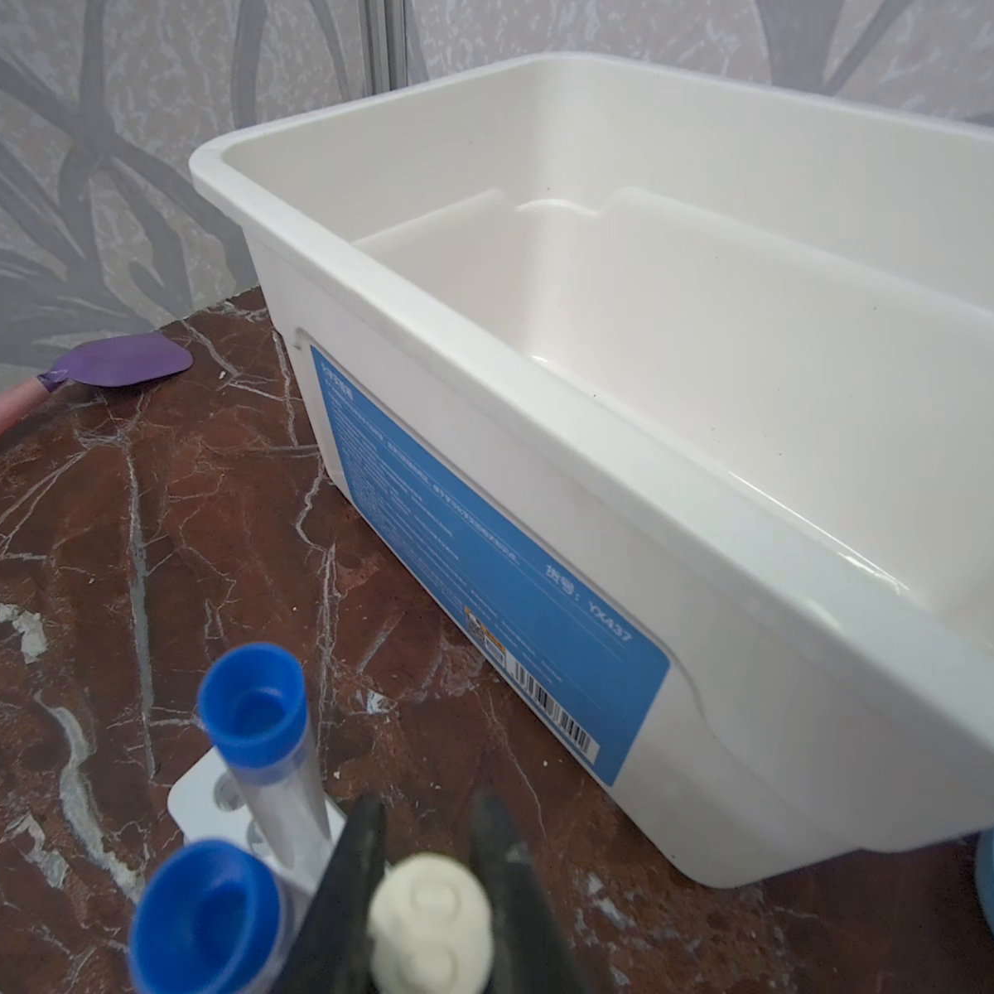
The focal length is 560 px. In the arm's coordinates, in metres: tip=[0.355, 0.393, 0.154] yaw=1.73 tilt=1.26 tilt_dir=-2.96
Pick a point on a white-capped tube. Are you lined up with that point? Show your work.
White-capped tube: pixel (431, 913)
Going straight down, the gripper lands at: (435, 969)
Offset right in the picture ≈ 0.003 m
Offset up in the picture ≈ -0.016 m, after correcting for the viewing angle (in raw pixels, the point is above the landing spot)
Picture right, in the arm's axes = (cos(yaw), sin(yaw)) = (cos(1.73), sin(1.73)) = (-0.159, 0.987)
Picture up, in the arm's axes = (-sin(yaw), cos(yaw)) = (-0.987, -0.159)
Move = offset right × picture right + offset up × picture up = 0.003 × (-0.159, 0.987) + (-0.016) × (-0.987, -0.159) = (0.015, 0.006) m
Goal = tip + move = (0.355, 0.393) + (0.015, 0.006) = (0.370, 0.399) m
Length of the move = √(0.015² + 0.006²) = 0.016 m
Lined up (within 0.02 m)? 0.016 < 0.02, so yes
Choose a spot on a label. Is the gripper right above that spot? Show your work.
Label: pixel (489, 586)
Going straight down, the gripper lands at: (435, 969)
Offset right in the picture ≈ 0.023 m
Offset up in the picture ≈ 0.095 m
Picture right, in the arm's axes = (cos(yaw), sin(yaw)) = (cos(1.73), sin(1.73)) = (-0.159, 0.987)
Picture up, in the arm's axes = (-sin(yaw), cos(yaw)) = (-0.987, -0.159)
Move = offset right × picture right + offset up × picture up = 0.023 × (-0.159, 0.987) + 0.095 × (-0.987, -0.159) = (-0.097, 0.008) m
Goal = tip + move = (0.355, 0.393) + (-0.097, 0.008) = (0.258, 0.401) m
Length of the move = √((-0.097)² + 0.008²) = 0.097 m
Lined up (within 0.02 m)? 0.097 ≥ 0.02, so no
